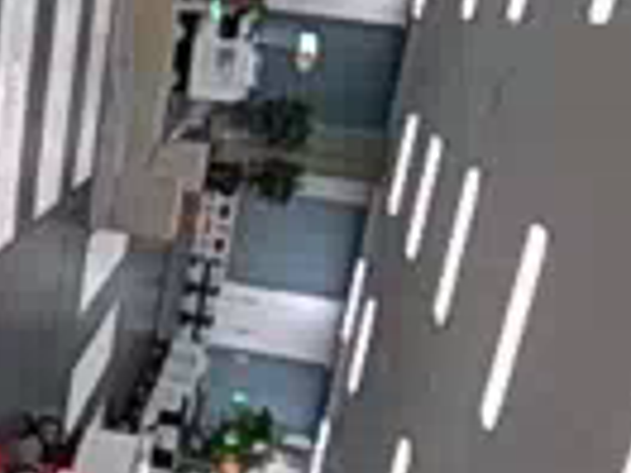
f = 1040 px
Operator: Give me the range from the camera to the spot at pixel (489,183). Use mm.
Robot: 8256
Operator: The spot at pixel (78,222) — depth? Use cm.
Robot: 616.4
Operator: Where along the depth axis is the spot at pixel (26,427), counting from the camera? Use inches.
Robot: 218.2
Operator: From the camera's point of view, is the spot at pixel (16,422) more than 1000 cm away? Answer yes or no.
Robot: no
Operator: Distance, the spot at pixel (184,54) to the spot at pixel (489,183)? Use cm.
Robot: 278.5
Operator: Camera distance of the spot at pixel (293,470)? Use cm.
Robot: 1441.3
